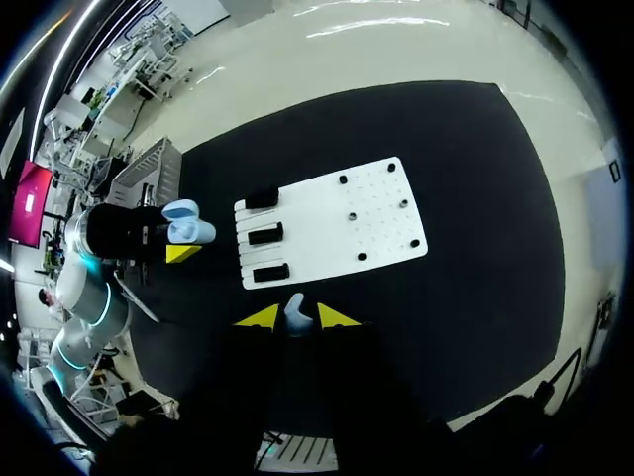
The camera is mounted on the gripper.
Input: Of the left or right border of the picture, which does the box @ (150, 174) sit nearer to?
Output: left
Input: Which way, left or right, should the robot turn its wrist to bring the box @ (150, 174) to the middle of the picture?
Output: left
